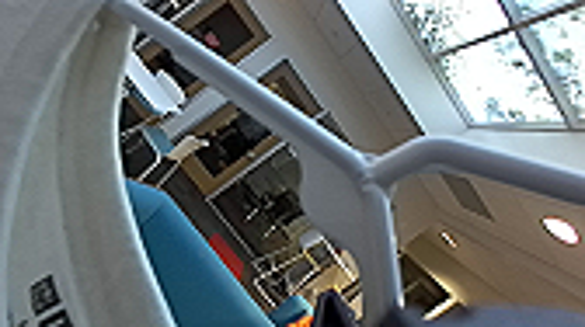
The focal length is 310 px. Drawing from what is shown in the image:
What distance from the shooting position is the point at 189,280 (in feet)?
4.88

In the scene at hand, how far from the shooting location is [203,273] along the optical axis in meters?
1.50

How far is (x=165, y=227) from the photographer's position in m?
1.48

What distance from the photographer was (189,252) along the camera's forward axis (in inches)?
58.83

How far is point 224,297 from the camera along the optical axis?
151.0cm

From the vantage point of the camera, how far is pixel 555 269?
10.070 ft

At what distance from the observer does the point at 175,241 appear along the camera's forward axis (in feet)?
4.88
